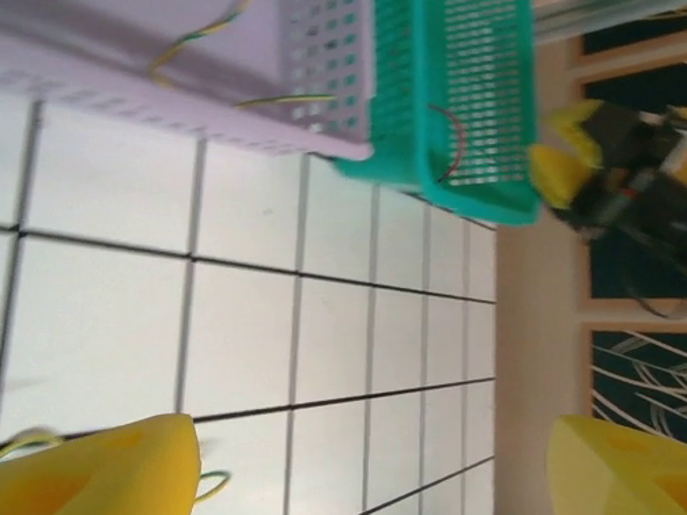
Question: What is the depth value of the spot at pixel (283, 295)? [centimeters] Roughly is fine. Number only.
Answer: 40

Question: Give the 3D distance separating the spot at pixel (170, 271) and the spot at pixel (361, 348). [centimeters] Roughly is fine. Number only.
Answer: 21

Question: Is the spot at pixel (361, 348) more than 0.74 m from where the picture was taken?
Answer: No.

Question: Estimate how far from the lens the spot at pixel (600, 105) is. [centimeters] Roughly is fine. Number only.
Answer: 42

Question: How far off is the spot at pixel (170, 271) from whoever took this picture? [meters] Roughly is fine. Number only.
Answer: 0.33

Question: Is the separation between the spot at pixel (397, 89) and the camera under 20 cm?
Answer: No.

